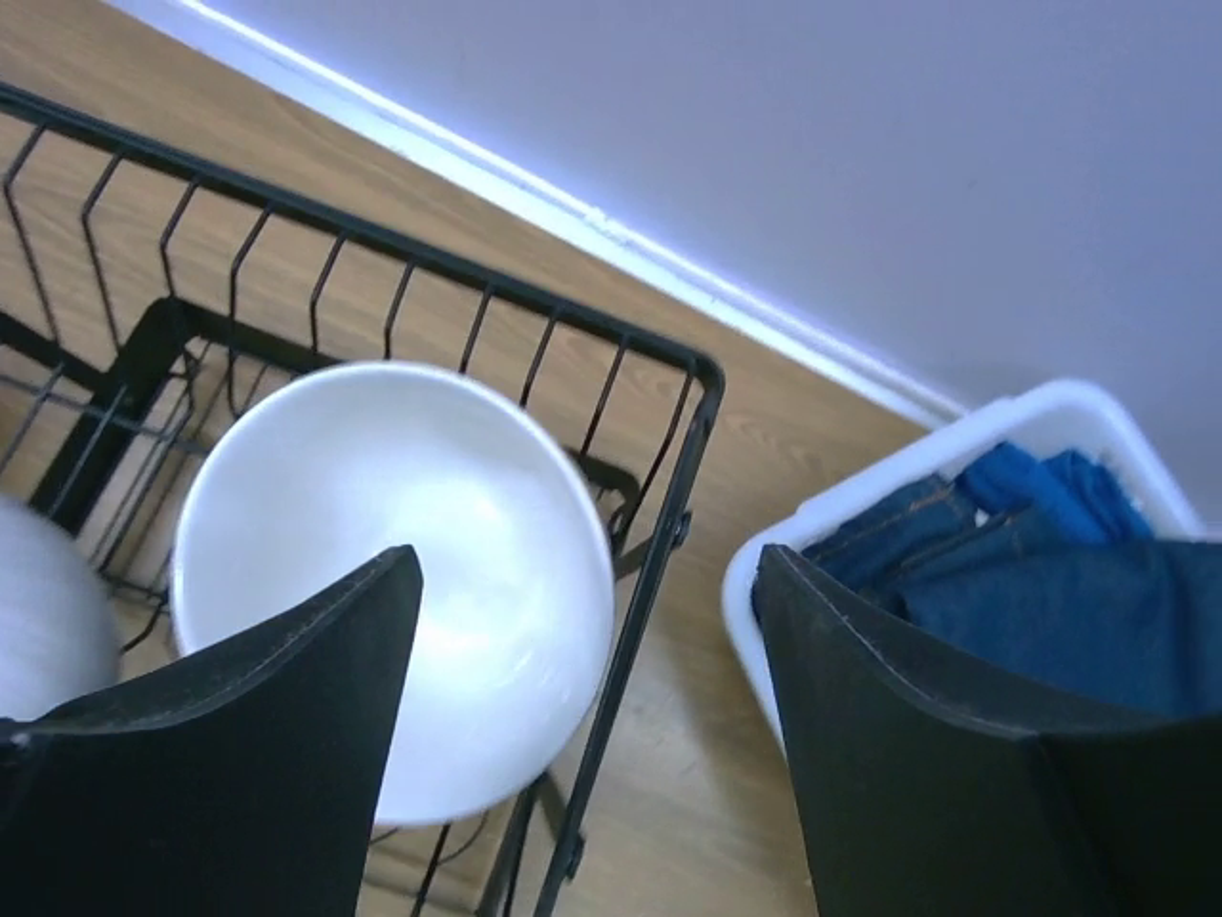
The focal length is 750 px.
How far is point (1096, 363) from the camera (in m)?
0.439
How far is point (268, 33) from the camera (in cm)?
51.0
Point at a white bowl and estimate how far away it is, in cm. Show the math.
Position in the image: (363, 459)
Opposite edges: (235, 427), (575, 725)
Size in pixels = √((575 − 235)² + (725 − 427)²) = 452 px
Real size ≈ 11.4 cm
Depth = focal length × real size ÷ size in pixels = 750 × 11.4 ÷ 452 = 18.9 cm
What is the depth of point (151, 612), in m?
0.421
